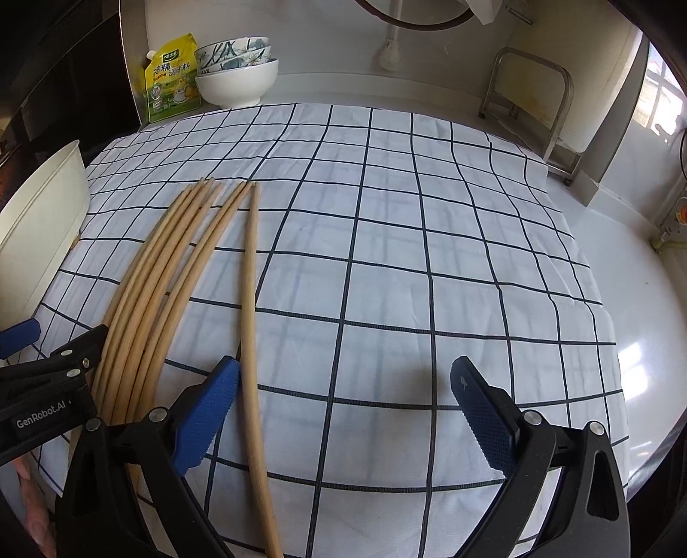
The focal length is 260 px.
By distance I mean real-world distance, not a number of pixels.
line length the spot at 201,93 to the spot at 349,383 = 0.437 m.
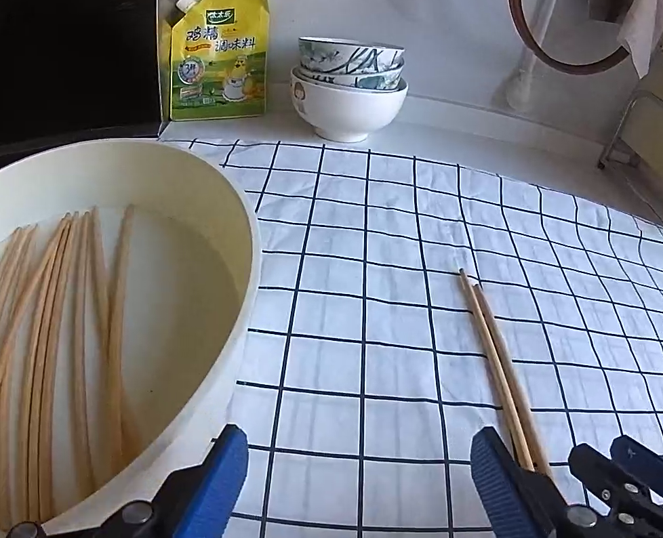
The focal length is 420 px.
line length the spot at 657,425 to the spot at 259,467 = 0.284 m.
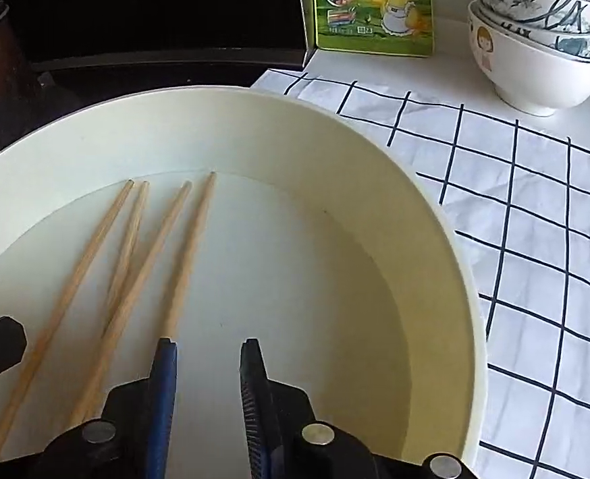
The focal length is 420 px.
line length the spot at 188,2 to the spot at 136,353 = 0.363 m.
